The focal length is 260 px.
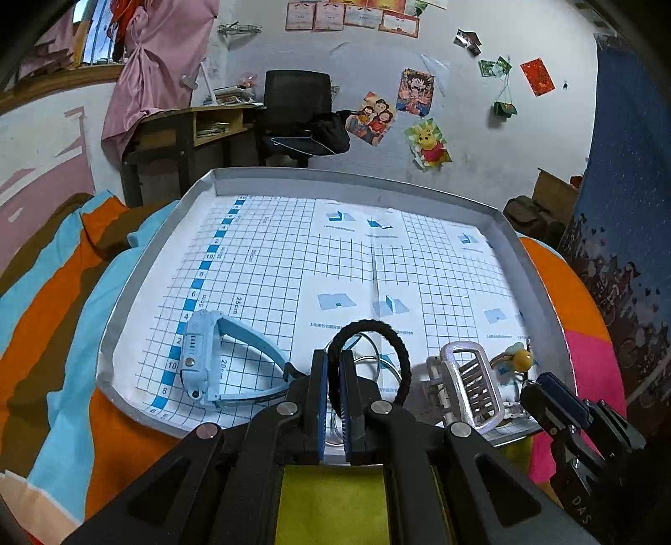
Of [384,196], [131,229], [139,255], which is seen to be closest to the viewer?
[384,196]

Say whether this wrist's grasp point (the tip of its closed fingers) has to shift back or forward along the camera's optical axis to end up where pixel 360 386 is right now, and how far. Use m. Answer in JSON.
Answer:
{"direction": "back", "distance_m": 0.038}

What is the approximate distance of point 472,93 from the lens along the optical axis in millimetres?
1298

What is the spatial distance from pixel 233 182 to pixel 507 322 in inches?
12.34

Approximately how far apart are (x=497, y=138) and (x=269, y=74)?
5.809ft

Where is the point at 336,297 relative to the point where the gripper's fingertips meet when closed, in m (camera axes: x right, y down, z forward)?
(0.004, -0.031, 0.061)

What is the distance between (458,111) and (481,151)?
385 mm

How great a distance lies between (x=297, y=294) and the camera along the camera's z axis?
0.189 metres

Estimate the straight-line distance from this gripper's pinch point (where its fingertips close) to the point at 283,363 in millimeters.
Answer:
27

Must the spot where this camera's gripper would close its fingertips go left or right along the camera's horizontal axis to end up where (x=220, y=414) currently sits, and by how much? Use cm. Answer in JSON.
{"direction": "left", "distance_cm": 6.6}

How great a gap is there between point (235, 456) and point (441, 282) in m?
0.205

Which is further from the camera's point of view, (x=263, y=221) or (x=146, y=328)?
(x=263, y=221)

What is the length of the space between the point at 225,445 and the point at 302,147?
4.650 ft

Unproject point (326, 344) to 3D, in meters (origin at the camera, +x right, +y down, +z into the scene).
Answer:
(-0.004, 0.034, 0.167)

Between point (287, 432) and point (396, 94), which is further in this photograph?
point (396, 94)

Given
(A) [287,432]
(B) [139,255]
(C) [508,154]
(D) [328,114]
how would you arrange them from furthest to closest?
(C) [508,154], (D) [328,114], (B) [139,255], (A) [287,432]

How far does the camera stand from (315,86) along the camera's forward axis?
1.292 metres

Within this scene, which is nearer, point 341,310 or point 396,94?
point 341,310

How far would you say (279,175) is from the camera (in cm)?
25.5

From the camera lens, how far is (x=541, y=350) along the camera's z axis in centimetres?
17.0

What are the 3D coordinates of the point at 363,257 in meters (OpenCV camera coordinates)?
(0.028, -0.030, 0.221)

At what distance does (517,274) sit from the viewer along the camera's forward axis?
0.720 ft

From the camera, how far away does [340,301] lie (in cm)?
19.0

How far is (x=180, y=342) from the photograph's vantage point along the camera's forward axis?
0.514 feet

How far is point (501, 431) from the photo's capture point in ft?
0.391

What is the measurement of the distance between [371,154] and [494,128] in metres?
1.072

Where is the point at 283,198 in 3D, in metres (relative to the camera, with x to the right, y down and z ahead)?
(-0.053, -0.103, 0.266)
